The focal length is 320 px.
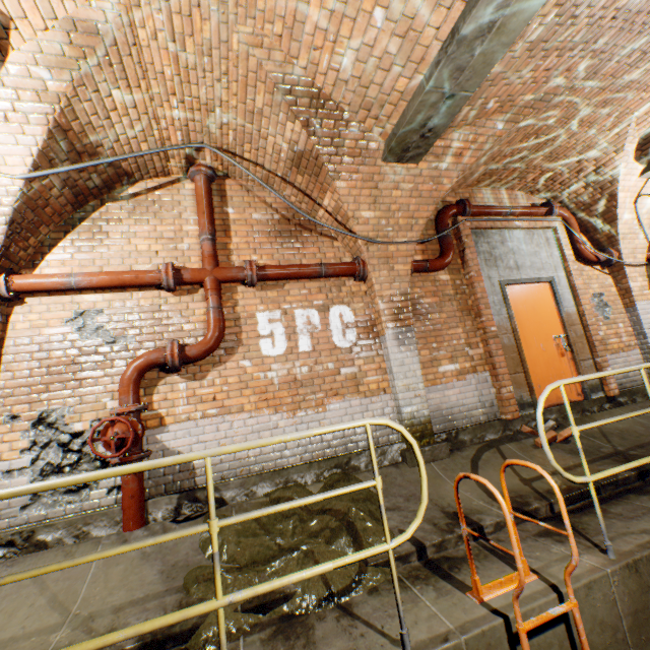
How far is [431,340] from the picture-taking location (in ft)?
16.5

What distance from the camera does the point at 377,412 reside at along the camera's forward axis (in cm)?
453

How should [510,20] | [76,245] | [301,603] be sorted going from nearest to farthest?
[301,603] → [510,20] → [76,245]

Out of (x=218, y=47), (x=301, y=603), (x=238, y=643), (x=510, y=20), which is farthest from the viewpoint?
(x=218, y=47)

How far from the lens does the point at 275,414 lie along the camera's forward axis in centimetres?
416

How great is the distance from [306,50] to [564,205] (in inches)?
234

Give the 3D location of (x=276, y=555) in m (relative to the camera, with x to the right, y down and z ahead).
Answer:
(-0.44, 2.08, 2.93)

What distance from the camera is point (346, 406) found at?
443 cm

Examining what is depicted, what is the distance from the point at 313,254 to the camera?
4832mm

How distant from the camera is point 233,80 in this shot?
10.9ft

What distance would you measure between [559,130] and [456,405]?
4.41m

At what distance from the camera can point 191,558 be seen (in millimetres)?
3027

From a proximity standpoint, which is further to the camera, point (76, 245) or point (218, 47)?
point (76, 245)

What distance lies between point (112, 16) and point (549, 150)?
19.8ft

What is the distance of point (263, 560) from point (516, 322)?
5.08 meters

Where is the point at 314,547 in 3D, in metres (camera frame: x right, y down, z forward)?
(-0.09, 1.86, 2.71)

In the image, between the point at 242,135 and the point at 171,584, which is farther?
the point at 242,135

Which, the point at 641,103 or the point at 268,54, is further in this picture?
the point at 641,103

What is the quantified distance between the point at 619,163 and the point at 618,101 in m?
1.32

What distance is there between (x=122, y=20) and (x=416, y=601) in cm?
502

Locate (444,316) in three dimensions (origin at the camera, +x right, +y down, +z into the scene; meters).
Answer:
(1.91, -0.14, 5.21)

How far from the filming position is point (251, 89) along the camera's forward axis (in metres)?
3.40

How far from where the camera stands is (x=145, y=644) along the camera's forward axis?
2180 millimetres
